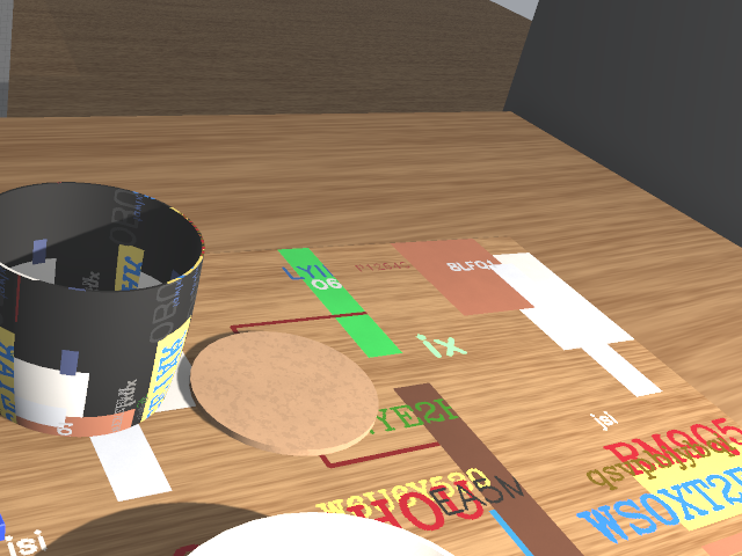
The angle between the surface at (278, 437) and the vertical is 90°.
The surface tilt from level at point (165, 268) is 87°.
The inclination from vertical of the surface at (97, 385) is 5°.
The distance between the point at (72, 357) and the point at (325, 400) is 0.142 m.
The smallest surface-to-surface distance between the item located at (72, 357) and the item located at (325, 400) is 0.010 m.
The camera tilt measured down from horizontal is 28°.
